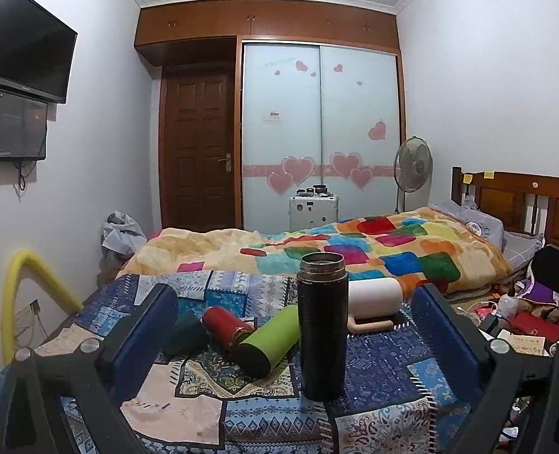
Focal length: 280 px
the point at 507,202 rearward offset from the point at 202,309 ... 17.4 inches
the point at 383,192 rearward offset from the point at 503,58 ... 57.2 inches
the point at 86,313 rearward offset from the point at 411,347 ... 8.9 inches
the point at 229,4 depth value ... 76.0 inches
distance from the point at 383,192 to the point at 411,347 ... 86.2 inches
point-to-point distance the point at 202,309–the point at 86,313 ... 14.3 inches
